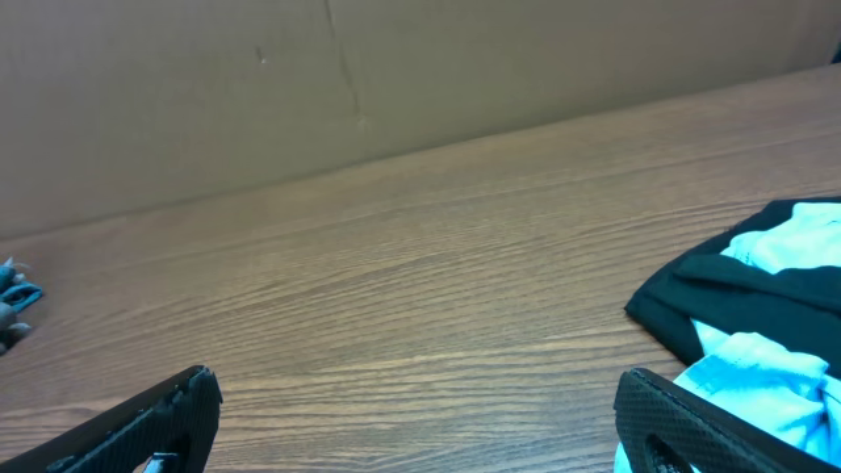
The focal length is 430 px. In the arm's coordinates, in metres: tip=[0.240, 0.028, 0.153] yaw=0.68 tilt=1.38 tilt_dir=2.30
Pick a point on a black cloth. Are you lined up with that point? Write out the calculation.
Black cloth: at (707, 289)
Spot straight below the gripper: below the picture
Offset right in the picture ~ 0.160 m
Offset up in the picture ~ 0.150 m
Picture right, in the arm's axes = (cos(yaw), sin(yaw)) = (cos(0.68), sin(0.68)) = (0.778, 0.629)
Picture up, in the arm's axes = (-sin(yaw), cos(yaw)) = (-0.629, 0.778)
Move = offset right * picture right + offset up * picture up = 0.160 * (0.778, 0.629) + 0.150 * (-0.629, 0.778) = (0.030, 0.217) m
Goal = tip + move = (0.240, 0.028) + (0.030, 0.217) = (0.270, 0.245) m
Distance to move = sqrt(0.030**2 + 0.217**2) = 0.219 m
Lined up (within 0.02 m)? 0.219 >= 0.02, so no
